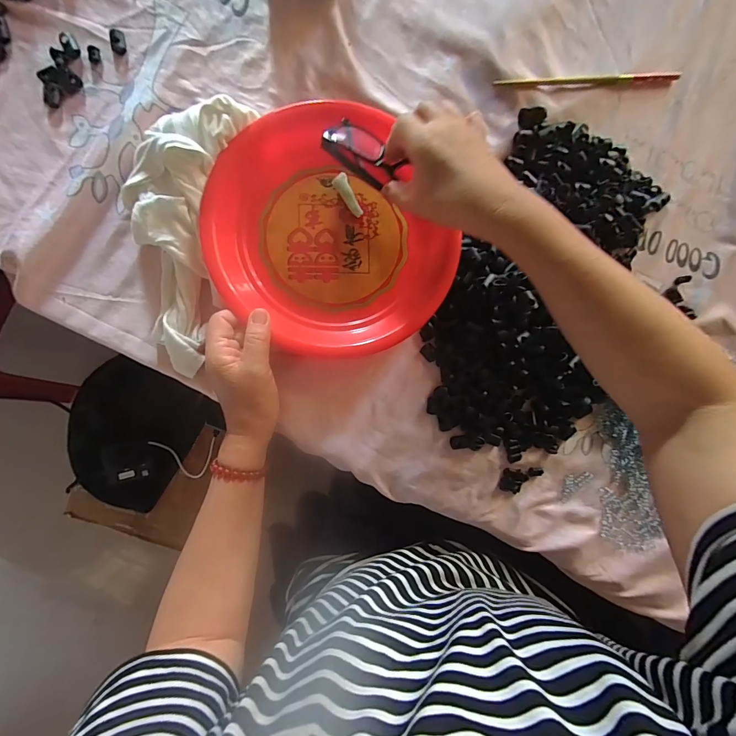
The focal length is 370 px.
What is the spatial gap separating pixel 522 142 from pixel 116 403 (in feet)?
2.347

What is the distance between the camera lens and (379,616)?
0.291 meters

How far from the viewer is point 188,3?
0.390m

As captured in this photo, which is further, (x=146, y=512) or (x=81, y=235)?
(x=146, y=512)

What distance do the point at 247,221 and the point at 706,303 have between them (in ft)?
1.748

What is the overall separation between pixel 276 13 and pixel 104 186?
26.1 centimetres

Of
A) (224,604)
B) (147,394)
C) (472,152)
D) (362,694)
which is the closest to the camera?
(362,694)

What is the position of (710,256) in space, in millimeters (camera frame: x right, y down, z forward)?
(403, -131, 433)

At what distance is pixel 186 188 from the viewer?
1.166 feet

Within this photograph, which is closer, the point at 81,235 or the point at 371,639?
the point at 371,639

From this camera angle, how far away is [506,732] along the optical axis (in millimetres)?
183

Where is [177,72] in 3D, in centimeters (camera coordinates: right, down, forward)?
(-20.2, -31.5, 39.0)

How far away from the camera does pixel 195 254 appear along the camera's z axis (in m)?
0.374

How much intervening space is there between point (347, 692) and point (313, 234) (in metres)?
0.381

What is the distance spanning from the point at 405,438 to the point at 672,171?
1.440 feet

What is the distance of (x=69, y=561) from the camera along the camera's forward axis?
1.877 m

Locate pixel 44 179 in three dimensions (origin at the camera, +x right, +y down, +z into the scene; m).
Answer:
(-0.334, -0.195, 0.380)

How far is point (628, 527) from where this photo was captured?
1.415ft

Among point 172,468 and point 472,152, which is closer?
point 472,152

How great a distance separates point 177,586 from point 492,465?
1.121 feet

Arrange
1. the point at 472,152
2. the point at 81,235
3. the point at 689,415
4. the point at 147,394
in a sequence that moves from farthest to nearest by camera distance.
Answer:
1. the point at 147,394
2. the point at 81,235
3. the point at 472,152
4. the point at 689,415

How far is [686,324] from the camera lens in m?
0.261

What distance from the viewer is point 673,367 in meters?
0.258
